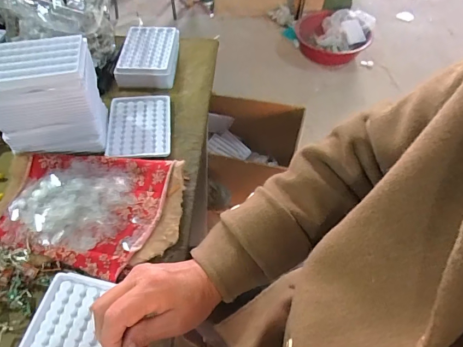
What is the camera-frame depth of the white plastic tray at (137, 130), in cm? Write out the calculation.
Edge pixels: (107, 126), (171, 126)
Actual span across the view ≈ 9.7 cm
Span in the image = 171 − 107 = 64 px
Focal length ≈ 360 px
Distance from the camera = focal length × actual span ÷ span in the image = 360 × 9.7 ÷ 64 = 54.6 cm
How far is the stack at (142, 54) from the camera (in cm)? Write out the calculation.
Edge pixels: (117, 60), (178, 60)
Actual span across the view ≈ 10.4 cm
Span in the image = 178 − 117 = 61 px
Distance from the camera = focal length × actual span ÷ span in the image = 360 × 10.4 ÷ 61 = 61.4 cm
